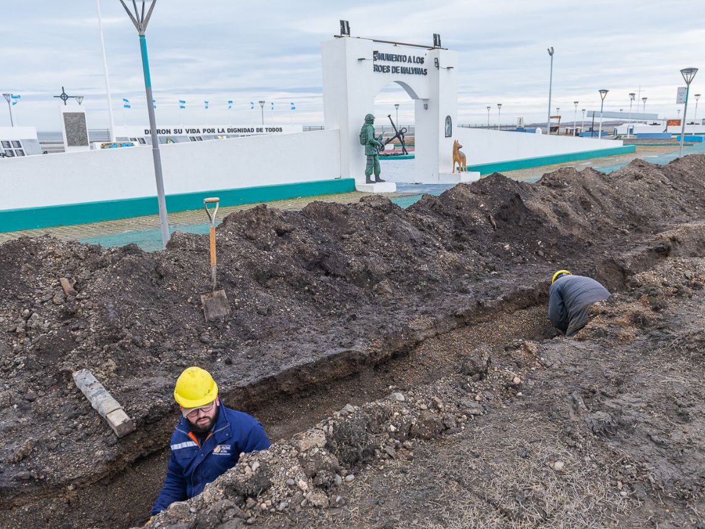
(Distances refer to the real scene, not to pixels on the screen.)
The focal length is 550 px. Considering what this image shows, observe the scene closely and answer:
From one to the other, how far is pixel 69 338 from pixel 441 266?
4.88 m

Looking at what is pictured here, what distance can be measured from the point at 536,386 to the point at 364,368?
1.92m

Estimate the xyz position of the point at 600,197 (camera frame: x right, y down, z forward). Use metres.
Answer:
(5.08, -1.38, 11.09)

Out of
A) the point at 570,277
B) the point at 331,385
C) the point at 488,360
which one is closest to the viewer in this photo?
the point at 488,360

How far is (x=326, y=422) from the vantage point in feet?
12.8

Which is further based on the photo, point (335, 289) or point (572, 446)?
point (335, 289)

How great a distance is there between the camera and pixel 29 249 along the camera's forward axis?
629 centimetres

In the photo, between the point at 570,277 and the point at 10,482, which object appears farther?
the point at 570,277

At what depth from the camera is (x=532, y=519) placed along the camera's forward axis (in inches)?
120

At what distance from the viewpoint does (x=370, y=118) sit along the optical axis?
15.2m

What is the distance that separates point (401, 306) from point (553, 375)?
2.50 metres

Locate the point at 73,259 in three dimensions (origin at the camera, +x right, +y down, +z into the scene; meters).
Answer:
(-3.18, -0.05, 6.30)

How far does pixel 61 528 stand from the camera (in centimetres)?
405

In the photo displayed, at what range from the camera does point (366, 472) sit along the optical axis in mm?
3557

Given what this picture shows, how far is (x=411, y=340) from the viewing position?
6.18m

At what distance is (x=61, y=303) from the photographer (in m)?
5.71

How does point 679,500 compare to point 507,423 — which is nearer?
point 679,500

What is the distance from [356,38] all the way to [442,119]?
400 cm

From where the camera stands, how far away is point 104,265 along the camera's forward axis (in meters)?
6.22

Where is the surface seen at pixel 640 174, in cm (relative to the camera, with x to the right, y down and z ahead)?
(675, -211, 1264)

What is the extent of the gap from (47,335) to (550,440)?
459cm

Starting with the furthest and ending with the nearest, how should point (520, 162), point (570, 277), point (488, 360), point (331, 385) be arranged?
1. point (520, 162)
2. point (570, 277)
3. point (331, 385)
4. point (488, 360)

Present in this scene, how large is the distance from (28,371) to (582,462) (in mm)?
4708
